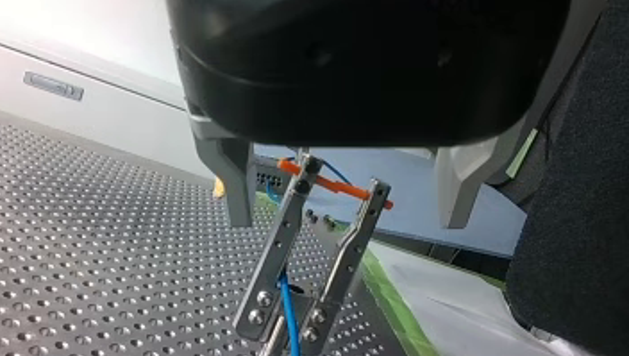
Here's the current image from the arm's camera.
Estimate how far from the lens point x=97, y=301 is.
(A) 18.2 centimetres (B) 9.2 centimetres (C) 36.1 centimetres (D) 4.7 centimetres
C
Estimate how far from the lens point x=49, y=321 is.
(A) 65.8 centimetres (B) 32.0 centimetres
B
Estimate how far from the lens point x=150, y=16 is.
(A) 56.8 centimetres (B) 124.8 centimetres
B
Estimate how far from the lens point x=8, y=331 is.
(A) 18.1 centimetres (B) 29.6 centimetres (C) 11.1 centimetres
B
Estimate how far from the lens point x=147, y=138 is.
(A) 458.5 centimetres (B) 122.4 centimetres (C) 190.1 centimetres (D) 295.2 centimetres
B
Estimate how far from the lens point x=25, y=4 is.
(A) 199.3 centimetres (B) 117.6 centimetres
B
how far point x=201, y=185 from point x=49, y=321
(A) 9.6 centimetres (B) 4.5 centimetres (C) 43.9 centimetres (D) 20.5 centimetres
C
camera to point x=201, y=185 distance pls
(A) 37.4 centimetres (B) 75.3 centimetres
B
